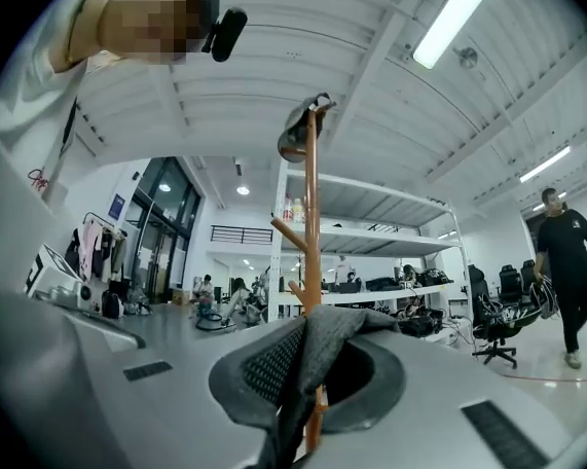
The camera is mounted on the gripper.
**Question:** How far does pixel (196, 323) sit from pixel (362, 260)? Give it in m. Answer in JSON.
**Answer:** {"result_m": 3.92}

**Question:** what depth is pixel (196, 323) at
Give it in m. Answer in JSON.
**Answer:** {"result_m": 2.58}

**Question:** What's the camera depth reading for pixel (232, 256)? Give it in m. Answer in JSON.
**Answer:** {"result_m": 6.10}

**Question:** Find the distance between pixel (378, 147) and the camera. Give it in m. Answer in JSON.
**Answer:** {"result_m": 1.81}

**Question:** At what distance from the camera does pixel (372, 102) appear? Give it in m. Answer in JSON.
**Answer:** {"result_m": 1.25}

**Question:** Along the viewing direction, how far away is pixel (434, 302)? Give it in m. Answer in JSON.
**Answer:** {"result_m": 1.48}

